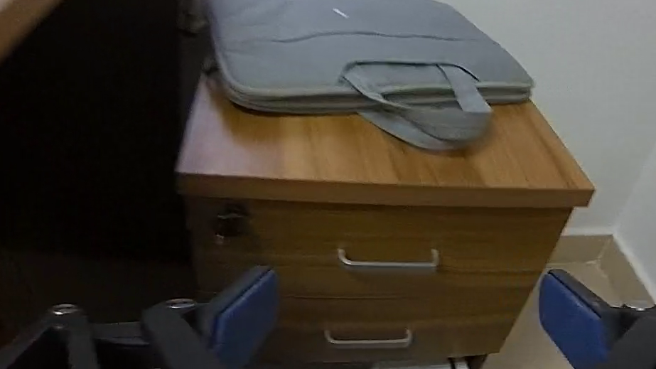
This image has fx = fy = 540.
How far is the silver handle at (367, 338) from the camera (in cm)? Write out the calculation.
True size ≈ 10.2 cm
Opposite edges: (325, 339), (413, 338)
Size in the image = √((413 - 325)² + (339 - 338)²) = 88 px
Distance = focal length × true size / size in the image = 540 × 10.2 / 88 = 62.6 cm
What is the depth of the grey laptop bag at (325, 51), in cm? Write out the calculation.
True size ≈ 39.2 cm
Opposite edges: (210, 25), (529, 97)
Size in the image = √((529 - 210)² + (97 - 25)²) = 327 px
Distance = focal length × true size / size in the image = 540 × 39.2 / 327 = 64.7 cm
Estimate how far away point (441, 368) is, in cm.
73.2
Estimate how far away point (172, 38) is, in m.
0.720
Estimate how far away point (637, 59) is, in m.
0.964
